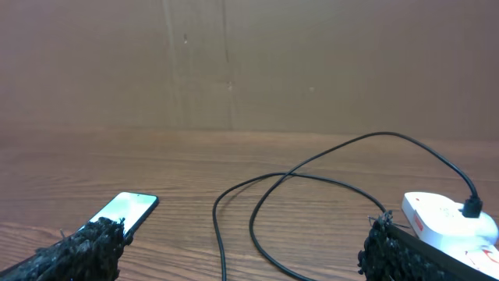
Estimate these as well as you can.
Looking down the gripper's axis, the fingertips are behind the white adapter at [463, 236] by 4.9 in.
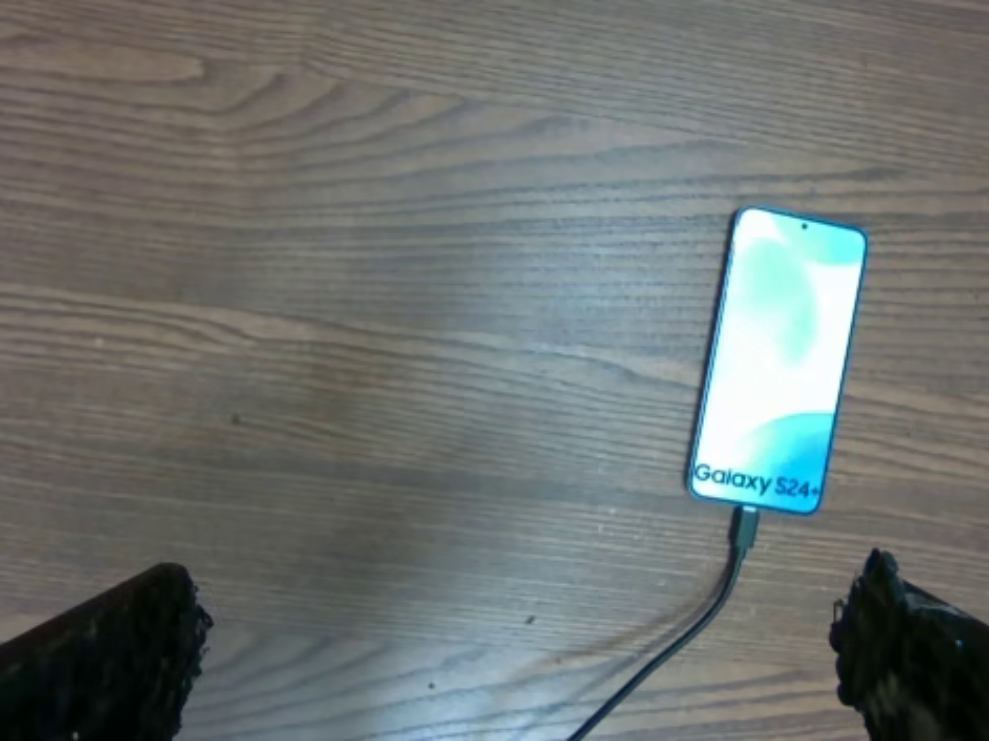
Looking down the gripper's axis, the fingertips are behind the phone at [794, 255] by 11.1 in.
